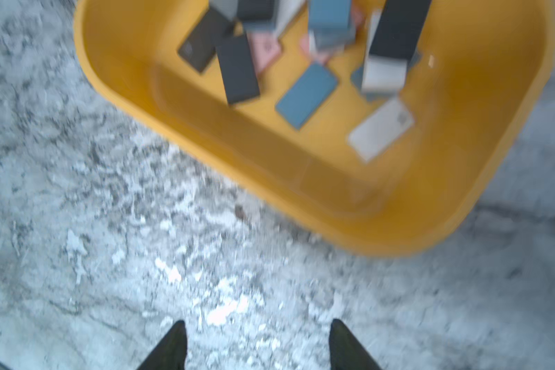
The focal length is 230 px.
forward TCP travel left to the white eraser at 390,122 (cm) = 11.7
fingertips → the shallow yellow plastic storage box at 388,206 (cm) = 13.4
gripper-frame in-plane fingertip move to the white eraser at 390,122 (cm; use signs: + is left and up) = -9.6, 6.0
